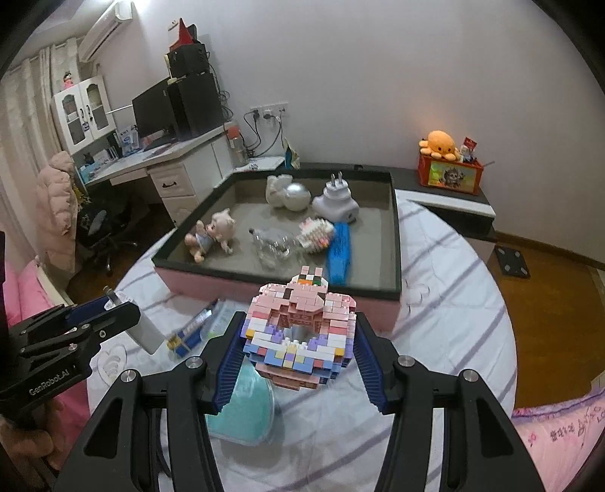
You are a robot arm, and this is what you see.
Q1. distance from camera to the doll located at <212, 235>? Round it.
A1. Roughly 30 centimeters.

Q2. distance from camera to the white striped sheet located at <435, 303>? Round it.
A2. Roughly 21 centimeters.

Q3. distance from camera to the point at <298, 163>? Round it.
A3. Roughly 115 centimeters.

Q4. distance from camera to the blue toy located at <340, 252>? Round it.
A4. Roughly 26 centimeters.

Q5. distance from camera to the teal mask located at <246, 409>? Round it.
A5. Roughly 14 centimeters.

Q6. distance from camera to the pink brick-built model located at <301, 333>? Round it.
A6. Roughly 19 centimeters.

